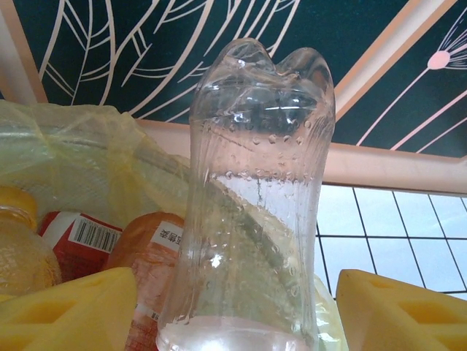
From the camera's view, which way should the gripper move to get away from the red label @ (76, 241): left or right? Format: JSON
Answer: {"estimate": "right"}
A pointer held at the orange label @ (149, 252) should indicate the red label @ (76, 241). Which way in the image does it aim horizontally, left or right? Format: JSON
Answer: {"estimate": "left"}
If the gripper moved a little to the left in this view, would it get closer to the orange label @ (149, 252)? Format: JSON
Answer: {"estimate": "yes"}
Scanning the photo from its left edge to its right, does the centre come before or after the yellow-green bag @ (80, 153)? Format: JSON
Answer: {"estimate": "after"}
